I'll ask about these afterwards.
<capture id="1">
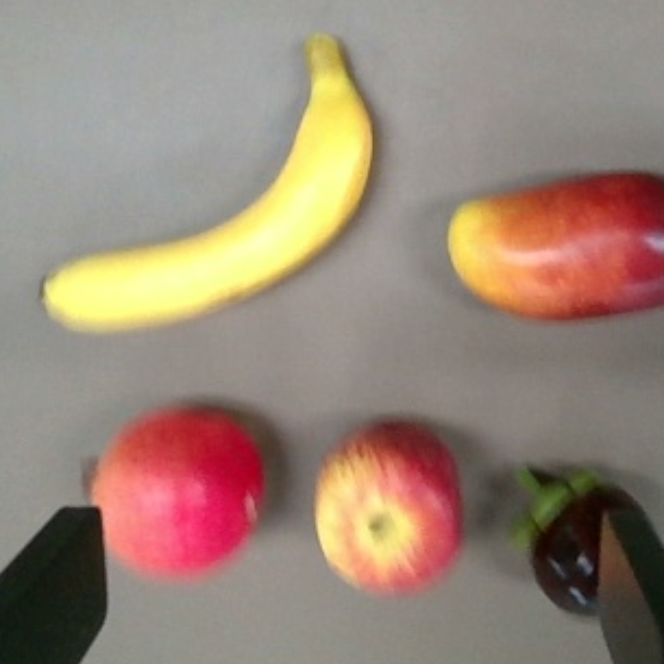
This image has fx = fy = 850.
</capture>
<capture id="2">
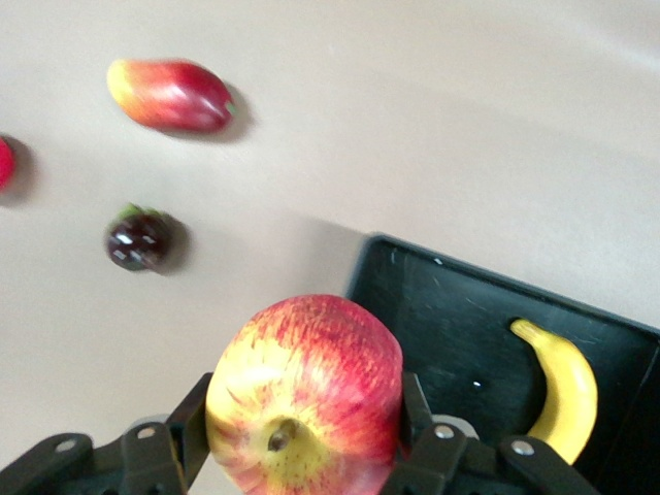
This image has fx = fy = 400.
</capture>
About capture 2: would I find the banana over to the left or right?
Right.

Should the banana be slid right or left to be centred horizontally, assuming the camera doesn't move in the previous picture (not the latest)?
Right.

